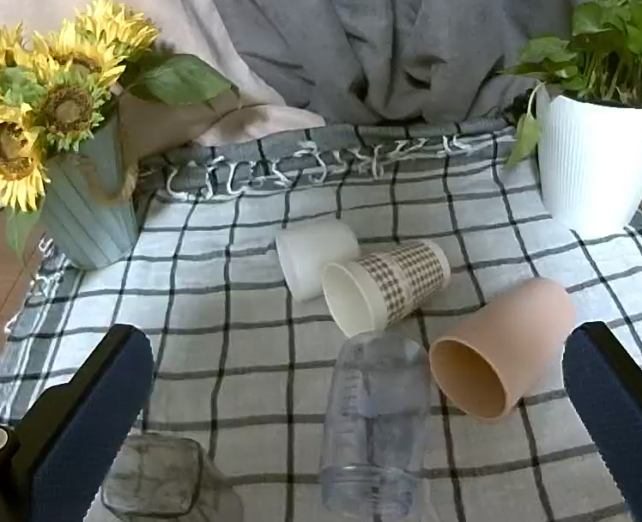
### Pixel (66,210) and pixel (143,505): which is further from the camera?
pixel (66,210)

### Pixel (242,251) and pixel (248,114): which is further from the camera?
pixel (248,114)

### Pixel (490,136) and pixel (583,243): which is further from the camera?
pixel (490,136)

### does pixel (355,407) exceed 0.6 m in distance from the camera
no

### What's the spatial distance between pixel (490,136) and pixel (66,210)?
0.473 m

